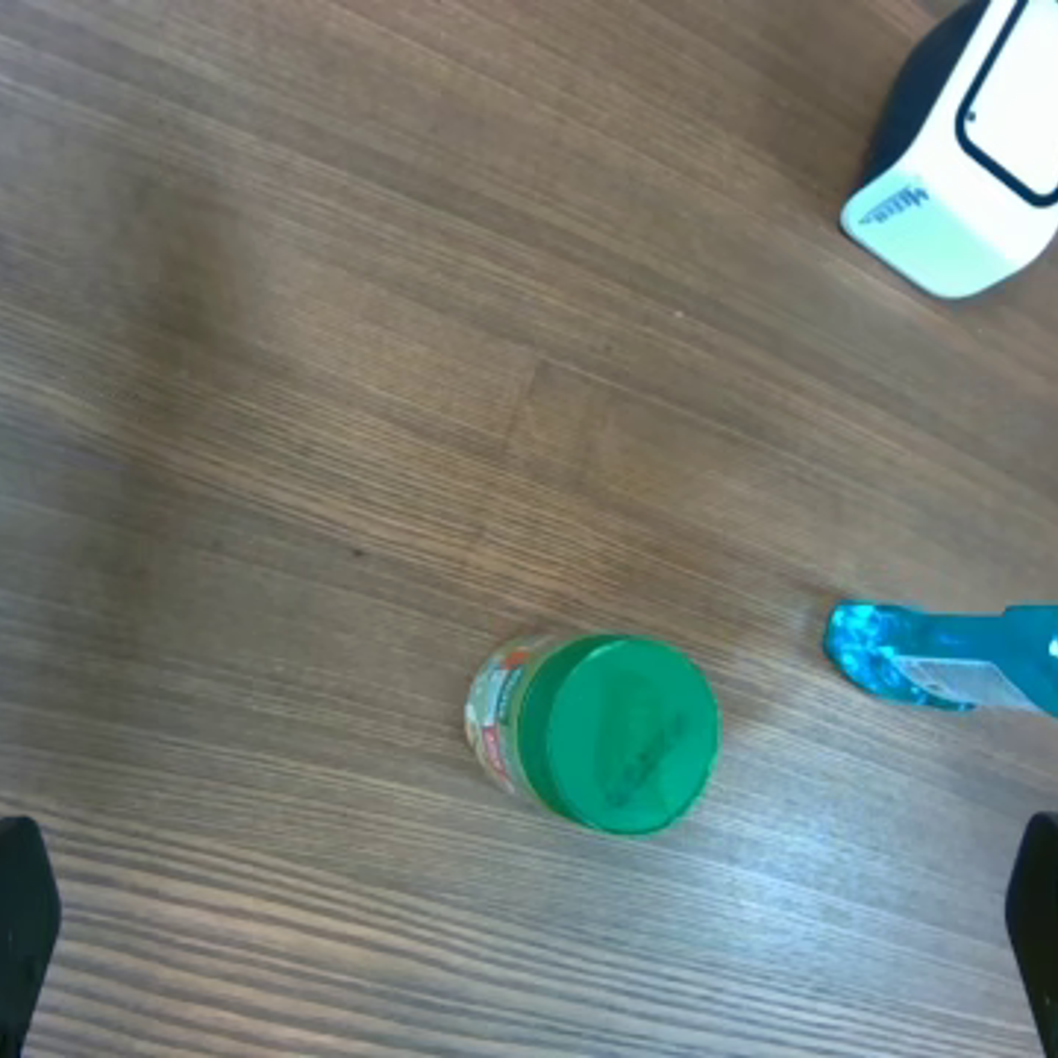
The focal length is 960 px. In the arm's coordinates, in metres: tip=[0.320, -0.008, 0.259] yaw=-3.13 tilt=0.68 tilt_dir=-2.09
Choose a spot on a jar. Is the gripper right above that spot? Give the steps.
Jar: pixel (589, 715)
Where the gripper would land: (247, 703)
Offset right in the picture ≈ 0.099 m
Offset up in the picture ≈ 0.000 m
Picture right, in the arm's axes = (cos(yaw), sin(yaw)) = (cos(-3.13), sin(-3.13)) = (-1.000, -0.012)
Picture up, in the arm's axes = (-sin(yaw), cos(yaw)) = (0.012, -1.000)
Move = offset right · picture right + offset up · picture up = 0.099 · (-1.000, -0.012) + 0.000 · (0.012, -1.000) = (-0.099, -0.001) m
Goal = tip + move = (0.320, -0.008) + (-0.099, -0.001) = (0.221, -0.009) m
Distance to move = √((-0.099)² + (-0.001)²) = 0.099 m
Lined up (within 0.02 m)? 0.099 ≥ 0.02, so no
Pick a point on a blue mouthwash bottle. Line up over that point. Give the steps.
Blue mouthwash bottle: pixel (1053, 659)
Where the gripper would land: (247, 703)
Offset right in the picture ≈ 0.258 m
Offset up in the picture ≈ 0.019 m
Picture right, in the arm's axes = (cos(yaw), sin(yaw)) = (cos(-3.13), sin(-3.13)) = (-1.000, -0.012)
Picture up, in the arm's axes = (-sin(yaw), cos(yaw)) = (0.012, -1.000)
Move = offset right · picture right + offset up · picture up = 0.258 · (-1.000, -0.012) + 0.019 · (0.012, -1.000) = (-0.258, -0.022) m
Goal = tip + move = (0.320, -0.008) + (-0.258, -0.022) = (0.062, -0.030) m
Distance to move = √((-0.258)² + (-0.022)²) = 0.259 m
Lined up before moving (within 0.02 m)? 0.259 ≥ 0.02, so no
